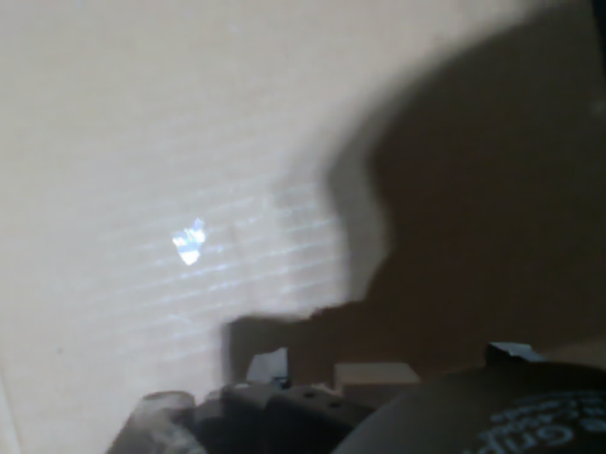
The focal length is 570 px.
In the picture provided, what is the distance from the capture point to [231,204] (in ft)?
0.790

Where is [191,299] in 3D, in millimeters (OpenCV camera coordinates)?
(-47, 31, 241)

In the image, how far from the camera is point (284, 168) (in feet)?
0.791

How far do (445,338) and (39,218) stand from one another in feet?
0.586

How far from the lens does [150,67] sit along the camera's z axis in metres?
0.238

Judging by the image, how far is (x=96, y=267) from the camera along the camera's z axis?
239 millimetres

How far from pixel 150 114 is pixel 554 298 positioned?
18.7 centimetres

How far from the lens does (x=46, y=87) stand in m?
0.236

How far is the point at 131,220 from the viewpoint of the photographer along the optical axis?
0.239 m

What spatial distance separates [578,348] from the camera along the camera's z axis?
247mm

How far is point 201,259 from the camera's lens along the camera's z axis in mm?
241

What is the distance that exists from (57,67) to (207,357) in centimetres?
13.7

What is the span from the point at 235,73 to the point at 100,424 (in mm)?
159

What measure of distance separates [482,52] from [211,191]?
12.8 cm

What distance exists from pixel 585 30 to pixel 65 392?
26.6 centimetres

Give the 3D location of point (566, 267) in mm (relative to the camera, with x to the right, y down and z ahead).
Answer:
(111, 17, 246)

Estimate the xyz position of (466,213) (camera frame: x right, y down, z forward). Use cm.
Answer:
(6.9, -0.6, 24.4)

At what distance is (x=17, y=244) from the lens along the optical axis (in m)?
0.238
